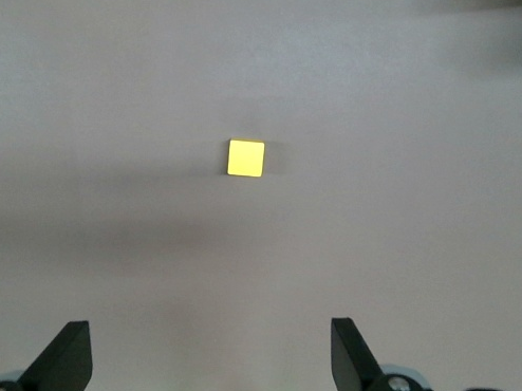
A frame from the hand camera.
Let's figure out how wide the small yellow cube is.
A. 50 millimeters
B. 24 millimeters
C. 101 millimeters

A.

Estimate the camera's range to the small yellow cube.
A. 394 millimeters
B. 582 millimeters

B.

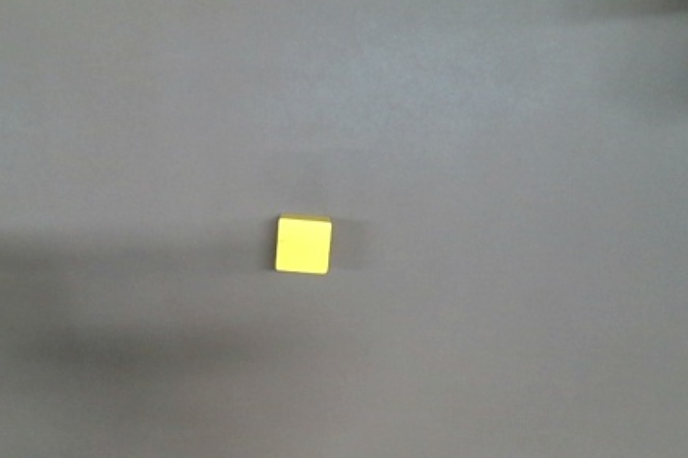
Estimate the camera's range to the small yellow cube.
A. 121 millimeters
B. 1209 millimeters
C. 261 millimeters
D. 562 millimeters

D.

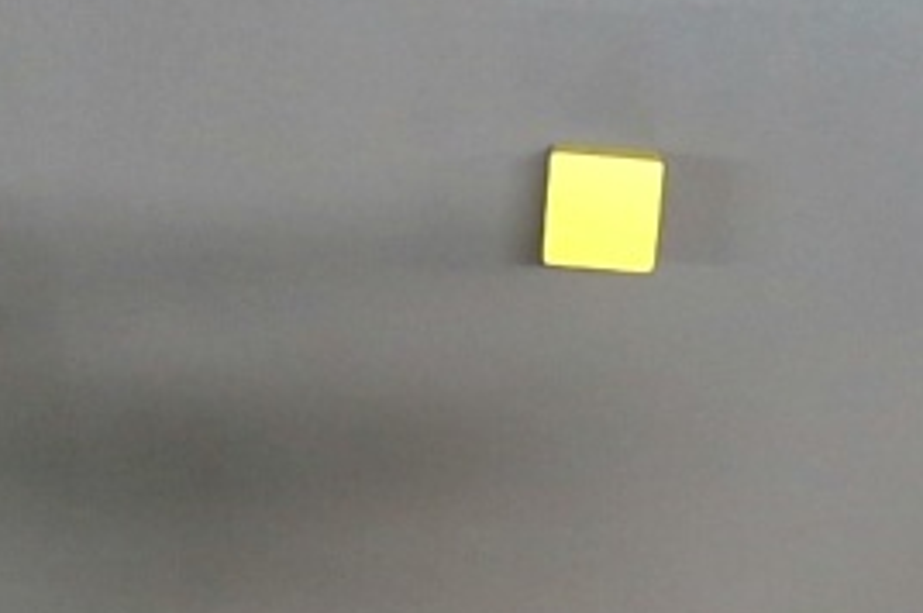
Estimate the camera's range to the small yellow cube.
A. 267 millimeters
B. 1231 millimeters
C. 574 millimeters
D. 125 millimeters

C.

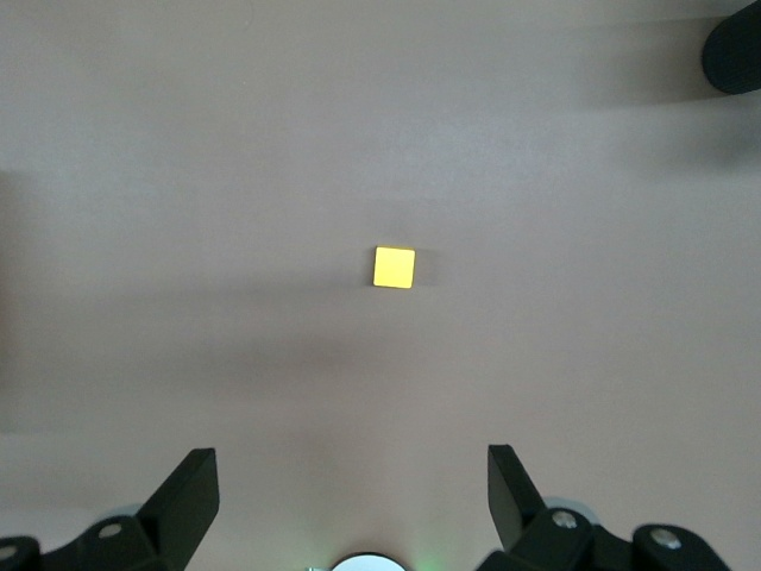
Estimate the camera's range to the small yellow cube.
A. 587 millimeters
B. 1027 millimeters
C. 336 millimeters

A.

